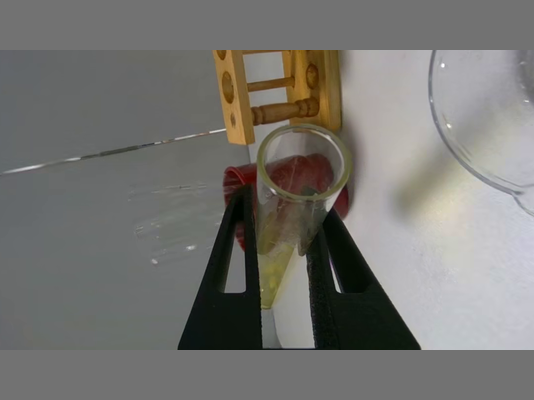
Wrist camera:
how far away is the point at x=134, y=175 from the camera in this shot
0.410 m

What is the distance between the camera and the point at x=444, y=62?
0.176 m

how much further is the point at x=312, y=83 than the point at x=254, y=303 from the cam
0.190 m

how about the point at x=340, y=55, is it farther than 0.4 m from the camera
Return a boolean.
false

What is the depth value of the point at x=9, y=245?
0.365 m

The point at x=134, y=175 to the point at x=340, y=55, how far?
0.294 m

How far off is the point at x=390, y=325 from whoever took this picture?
0.073 m

